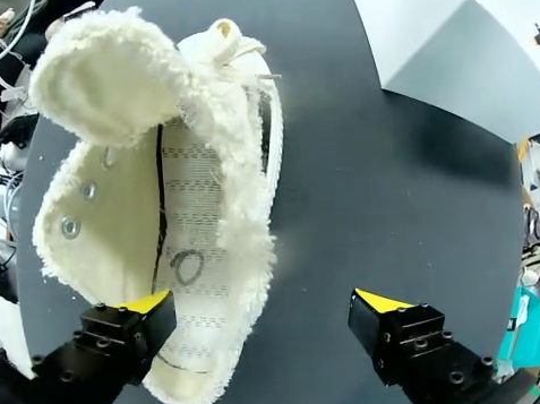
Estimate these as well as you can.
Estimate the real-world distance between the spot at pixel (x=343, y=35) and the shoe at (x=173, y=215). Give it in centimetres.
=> 24.7cm
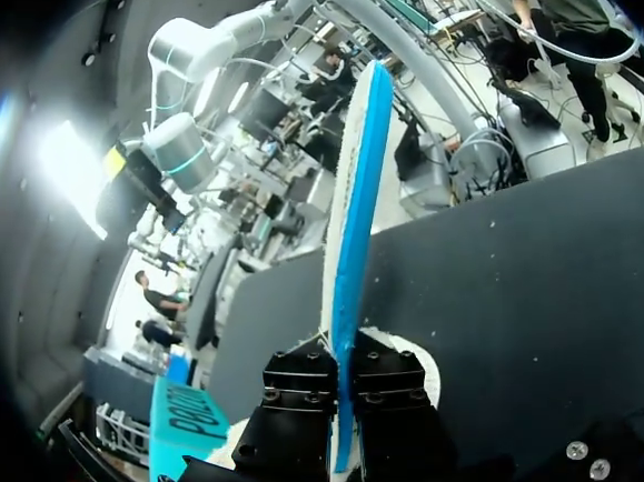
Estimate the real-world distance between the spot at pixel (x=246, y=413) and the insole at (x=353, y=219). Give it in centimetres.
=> 39.4cm
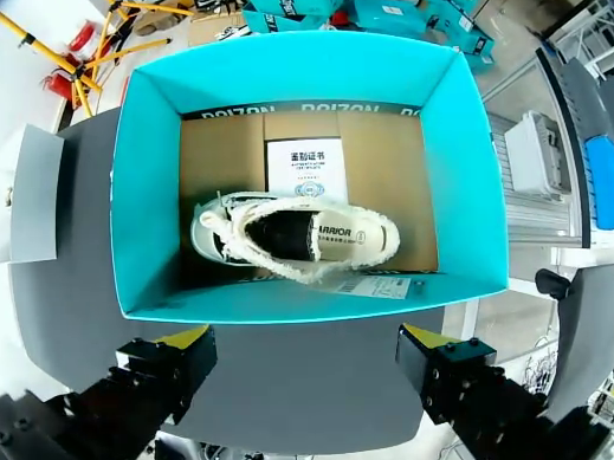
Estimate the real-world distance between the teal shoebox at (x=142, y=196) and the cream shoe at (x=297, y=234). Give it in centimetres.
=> 19.2cm
